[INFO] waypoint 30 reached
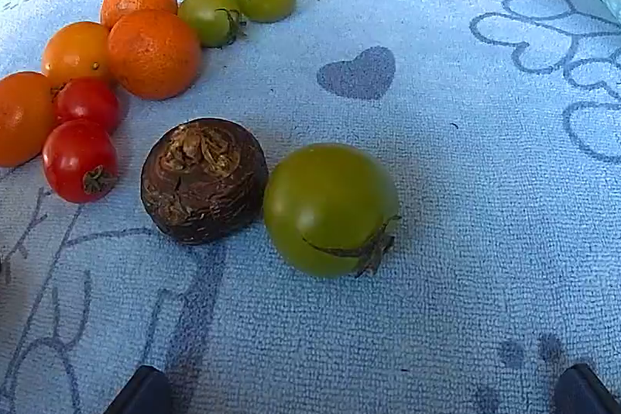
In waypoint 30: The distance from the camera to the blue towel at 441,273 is 0.129 metres.
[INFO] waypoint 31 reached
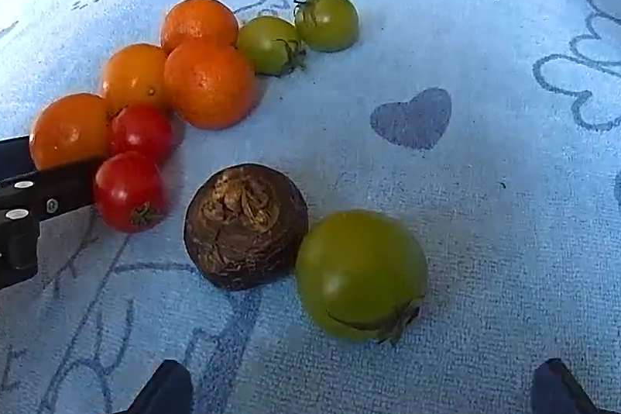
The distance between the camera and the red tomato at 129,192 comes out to 0.147 metres.
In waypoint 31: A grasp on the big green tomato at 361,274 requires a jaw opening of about 0.034 metres.
